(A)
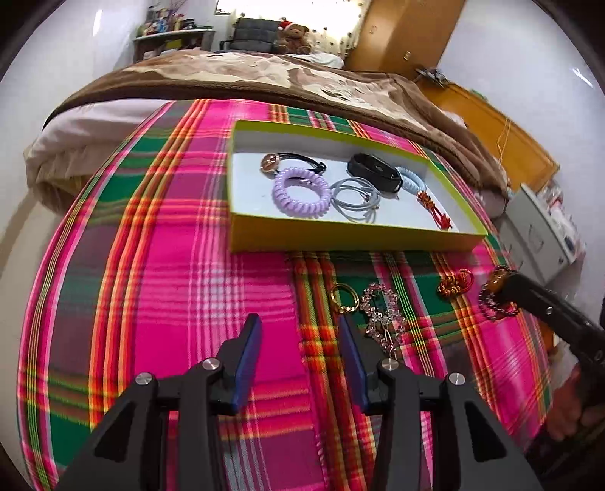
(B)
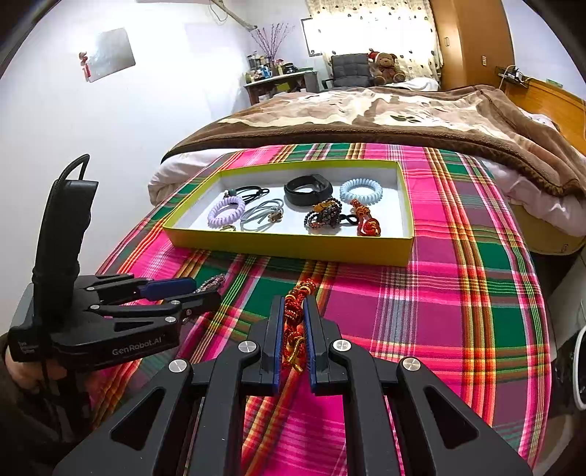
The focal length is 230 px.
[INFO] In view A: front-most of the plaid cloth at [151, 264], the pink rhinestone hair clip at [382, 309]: the plaid cloth
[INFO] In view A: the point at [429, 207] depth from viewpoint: 0.247 meters
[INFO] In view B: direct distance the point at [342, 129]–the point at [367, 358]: 0.565 meters
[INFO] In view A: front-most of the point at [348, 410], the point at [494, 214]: the point at [348, 410]
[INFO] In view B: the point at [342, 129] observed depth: 0.511 meters
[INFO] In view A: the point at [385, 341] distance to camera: 0.137 meters
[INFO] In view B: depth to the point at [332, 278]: 0.188 meters
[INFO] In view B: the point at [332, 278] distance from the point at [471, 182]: 0.258 meters
